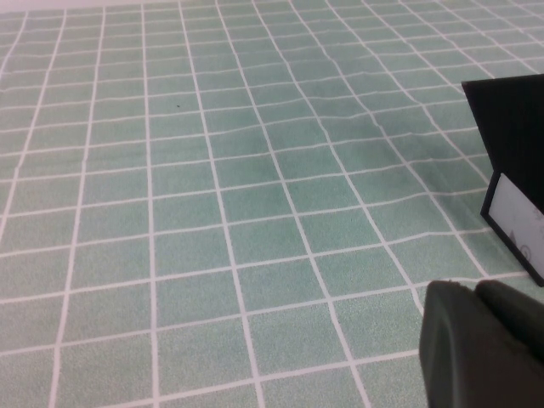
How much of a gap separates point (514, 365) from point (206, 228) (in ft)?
0.943

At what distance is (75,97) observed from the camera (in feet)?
1.667

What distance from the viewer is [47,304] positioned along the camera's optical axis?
0.305 meters

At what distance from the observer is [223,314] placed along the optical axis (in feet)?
0.963

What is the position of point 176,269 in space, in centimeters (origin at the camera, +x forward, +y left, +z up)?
(32.2, 5.8, -3.7)

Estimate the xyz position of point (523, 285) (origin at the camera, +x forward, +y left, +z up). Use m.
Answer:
(0.301, -0.147, -0.043)

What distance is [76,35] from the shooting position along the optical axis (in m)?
0.633

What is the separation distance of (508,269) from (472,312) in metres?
0.243

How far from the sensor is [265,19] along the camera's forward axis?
2.131 ft

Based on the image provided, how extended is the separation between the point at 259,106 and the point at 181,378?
0.935 feet

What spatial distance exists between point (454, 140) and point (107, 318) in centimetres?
29.7

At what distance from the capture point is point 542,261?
30.0cm

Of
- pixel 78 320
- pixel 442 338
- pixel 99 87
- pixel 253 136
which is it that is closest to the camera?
pixel 442 338

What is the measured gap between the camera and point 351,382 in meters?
0.258

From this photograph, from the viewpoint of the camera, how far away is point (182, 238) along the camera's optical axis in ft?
1.128

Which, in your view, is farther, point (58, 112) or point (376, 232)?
point (58, 112)

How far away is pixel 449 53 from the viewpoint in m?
0.546

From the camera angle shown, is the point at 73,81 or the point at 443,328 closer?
the point at 443,328

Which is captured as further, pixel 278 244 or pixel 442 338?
pixel 278 244

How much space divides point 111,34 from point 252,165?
33.9cm

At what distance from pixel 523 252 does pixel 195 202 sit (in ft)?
0.714

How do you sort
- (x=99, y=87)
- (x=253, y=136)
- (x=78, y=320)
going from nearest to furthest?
(x=78, y=320) < (x=253, y=136) < (x=99, y=87)

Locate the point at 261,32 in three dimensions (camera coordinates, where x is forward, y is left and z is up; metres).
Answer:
(0.615, 0.009, 0.213)
